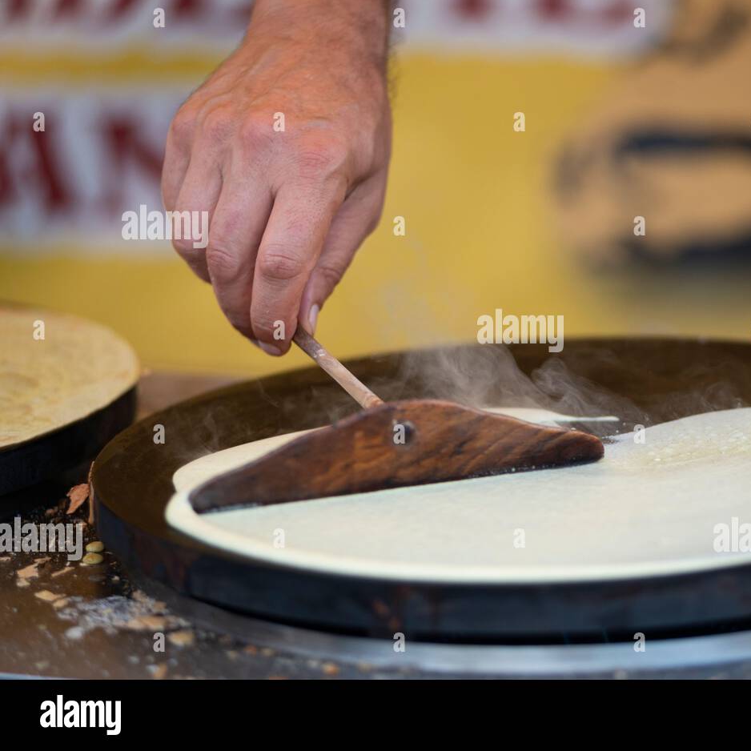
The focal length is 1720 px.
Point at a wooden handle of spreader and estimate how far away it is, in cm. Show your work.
Pixel: (335, 369)
Opposite edges: (295, 332), (378, 404)
Span in pixels = sqrt((378 - 295)^2 + (404 - 332)^2) = 110 px
Physical span: about 5.4 cm
Distance from the camera = focal length * physical span / span in pixels = 1720 * 5.4 / 110 = 84.4 cm
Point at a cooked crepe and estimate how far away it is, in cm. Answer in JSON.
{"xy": [616, 499], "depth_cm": 75.6}
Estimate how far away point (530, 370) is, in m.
0.949
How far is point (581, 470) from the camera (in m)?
0.800
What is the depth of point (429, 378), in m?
0.946
